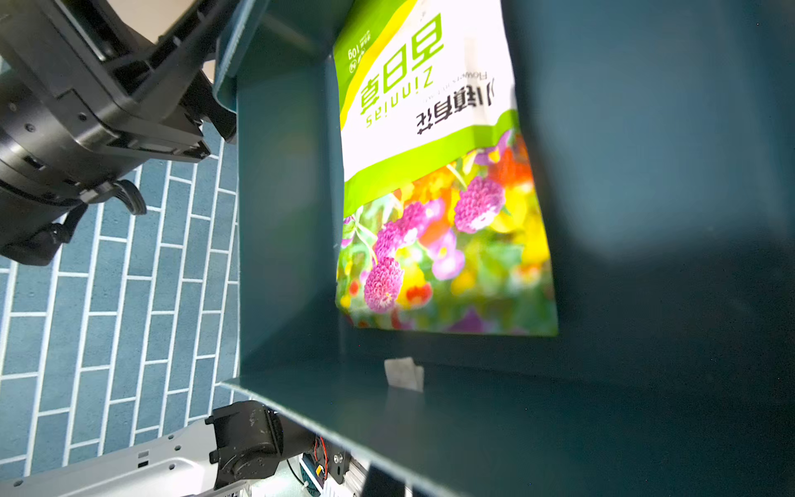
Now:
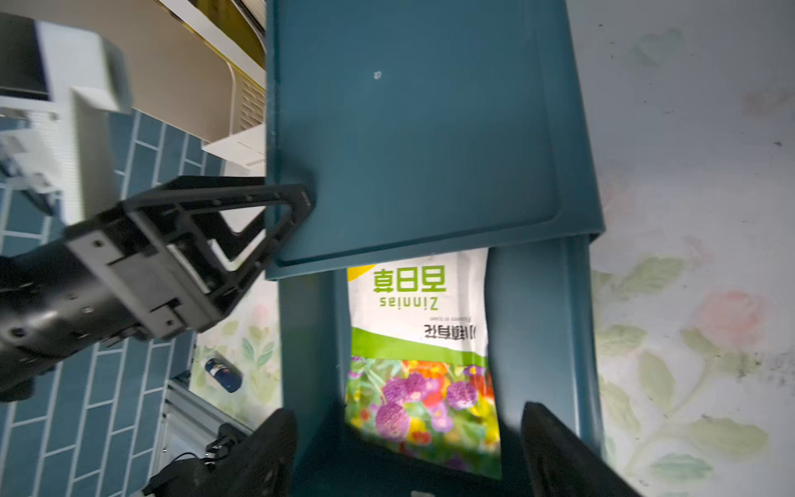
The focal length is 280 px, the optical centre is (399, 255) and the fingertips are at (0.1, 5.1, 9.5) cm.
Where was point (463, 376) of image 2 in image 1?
[476, 168]
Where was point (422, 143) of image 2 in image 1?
out of view
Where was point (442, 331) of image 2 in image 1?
[439, 110]
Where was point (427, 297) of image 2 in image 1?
[419, 75]
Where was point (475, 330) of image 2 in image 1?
[494, 87]
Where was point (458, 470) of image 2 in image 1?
[476, 334]
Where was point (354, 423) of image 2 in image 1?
[342, 303]
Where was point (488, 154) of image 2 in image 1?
out of view
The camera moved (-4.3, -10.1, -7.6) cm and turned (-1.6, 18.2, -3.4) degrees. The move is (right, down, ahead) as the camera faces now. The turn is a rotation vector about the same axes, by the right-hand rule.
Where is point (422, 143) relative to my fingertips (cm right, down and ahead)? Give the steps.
Match in image 1: out of view, so can't triangulate
Depth by eye ≈ 14.6 cm
Right of the camera ≈ 1.2 cm
Down from the camera ≈ -5.5 cm
Offset = (right, down, depth) - fingertips = (1.2, -5.5, 14.6) - (0.1, 5.1, 9.5) = (1.1, -10.6, 5.1) cm
Between the fingers? no
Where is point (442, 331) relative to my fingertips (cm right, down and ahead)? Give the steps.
Match in image 1: (439, 110)
Lens distortion: small
Corrected for the turn = (439, 110) rotated by (1.6, -18.2, 3.4) degrees = (358, 100)
Disparity in y = 100 - 331 = -231 px
Pixels from centre = 100 - 255 = -155 px
Depth = (focal length · move down - pixels from centre · move ahead) / disparity = (280 · (-10.1) - (-155) · (-7.6)) / (-231) = (-2828 - 1178) / (-231) = -4006 / (-231) = 17.3 cm
Right of the camera ≈ 2.6 cm
Down from the camera ≈ 4.4 cm
Offset = (right, down, depth) - fingertips = (2.6, 4.4, 17.3) - (0.1, 5.1, 9.5) = (2.5, -0.7, 7.8) cm
Between the fingers? no
